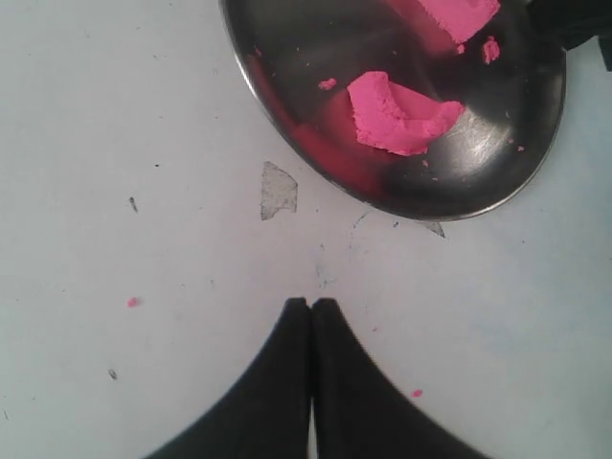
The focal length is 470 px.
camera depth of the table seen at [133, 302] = 21.9 cm
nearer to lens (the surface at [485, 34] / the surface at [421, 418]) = The surface at [421, 418]
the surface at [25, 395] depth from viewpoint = 19.7 cm
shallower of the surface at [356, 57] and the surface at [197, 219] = The surface at [197, 219]
